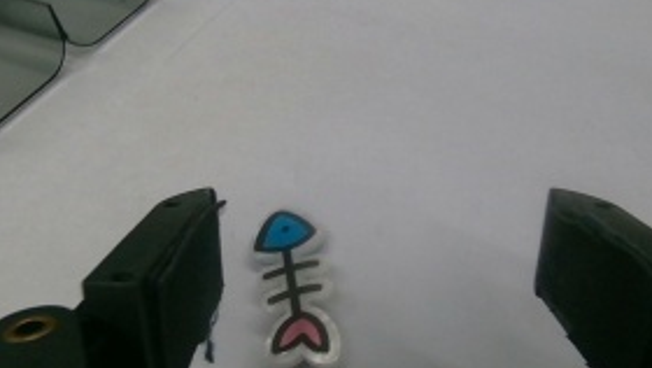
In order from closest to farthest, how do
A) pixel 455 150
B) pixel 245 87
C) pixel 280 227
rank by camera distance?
1. pixel 280 227
2. pixel 455 150
3. pixel 245 87

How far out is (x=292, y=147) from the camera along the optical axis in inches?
6.79

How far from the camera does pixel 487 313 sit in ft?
0.425

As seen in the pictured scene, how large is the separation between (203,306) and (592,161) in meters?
0.135

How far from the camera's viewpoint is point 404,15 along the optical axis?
0.223 m

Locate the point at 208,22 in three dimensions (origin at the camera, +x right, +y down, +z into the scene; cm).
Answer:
(-5.1, -7.1, 22.6)

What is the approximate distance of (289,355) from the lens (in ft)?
0.402

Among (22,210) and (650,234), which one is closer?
(650,234)

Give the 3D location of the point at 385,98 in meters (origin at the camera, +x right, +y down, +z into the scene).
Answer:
(0.022, -0.031, 0.187)

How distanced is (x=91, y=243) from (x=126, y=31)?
4.43 inches

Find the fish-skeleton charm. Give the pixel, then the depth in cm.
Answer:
(296, 282), 12.8 cm

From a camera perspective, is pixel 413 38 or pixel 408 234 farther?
pixel 413 38

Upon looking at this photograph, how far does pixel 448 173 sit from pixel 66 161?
127 mm

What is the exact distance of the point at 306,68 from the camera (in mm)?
200

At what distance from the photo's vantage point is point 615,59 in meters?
0.197

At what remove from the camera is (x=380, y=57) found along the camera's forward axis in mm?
204

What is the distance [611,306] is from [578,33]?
6.65 inches

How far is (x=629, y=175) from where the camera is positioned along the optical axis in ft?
0.519
